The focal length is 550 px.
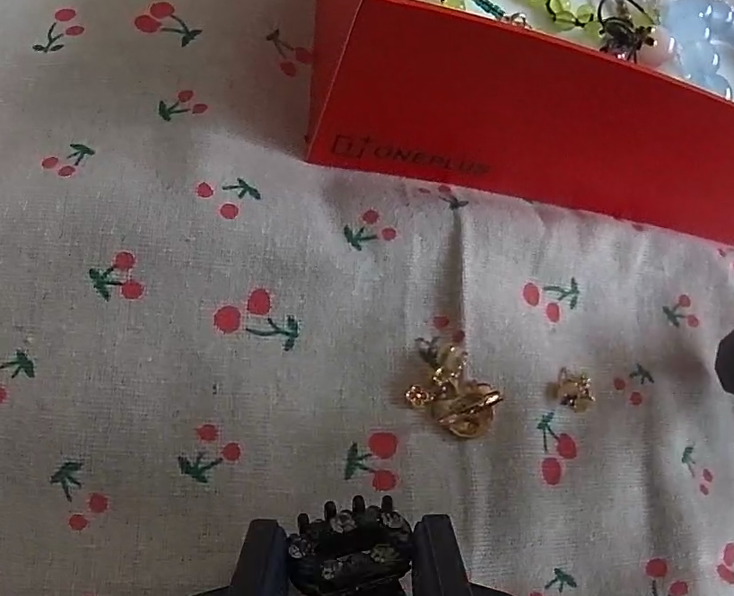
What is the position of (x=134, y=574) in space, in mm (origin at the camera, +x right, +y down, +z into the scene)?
(-47, 55, 119)

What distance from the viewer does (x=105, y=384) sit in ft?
0.434

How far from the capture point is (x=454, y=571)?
9.6 cm

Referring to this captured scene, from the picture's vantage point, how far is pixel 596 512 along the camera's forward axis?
14.8 centimetres

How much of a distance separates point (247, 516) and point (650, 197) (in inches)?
5.40

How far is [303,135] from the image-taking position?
167 millimetres

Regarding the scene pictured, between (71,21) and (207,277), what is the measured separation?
0.089 meters

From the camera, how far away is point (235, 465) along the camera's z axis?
133 mm

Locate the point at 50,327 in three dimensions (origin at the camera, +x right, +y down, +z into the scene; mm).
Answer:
(-69, 5, 133)

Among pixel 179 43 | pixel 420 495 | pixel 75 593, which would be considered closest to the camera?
pixel 75 593

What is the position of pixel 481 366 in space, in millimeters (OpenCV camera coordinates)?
(27, 16, 156)

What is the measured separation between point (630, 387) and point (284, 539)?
0.104 metres

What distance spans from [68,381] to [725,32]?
0.728 ft

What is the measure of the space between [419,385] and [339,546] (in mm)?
47

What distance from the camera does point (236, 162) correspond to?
0.157 m

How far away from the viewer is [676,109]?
141 millimetres

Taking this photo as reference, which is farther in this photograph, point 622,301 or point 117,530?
point 622,301

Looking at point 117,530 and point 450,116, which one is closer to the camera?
point 117,530

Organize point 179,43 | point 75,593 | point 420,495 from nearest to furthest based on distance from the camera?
point 75,593
point 420,495
point 179,43

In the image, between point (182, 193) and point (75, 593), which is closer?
point (75, 593)

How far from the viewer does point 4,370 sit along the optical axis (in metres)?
0.127

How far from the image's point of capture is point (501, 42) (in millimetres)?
127

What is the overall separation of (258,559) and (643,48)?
0.161m
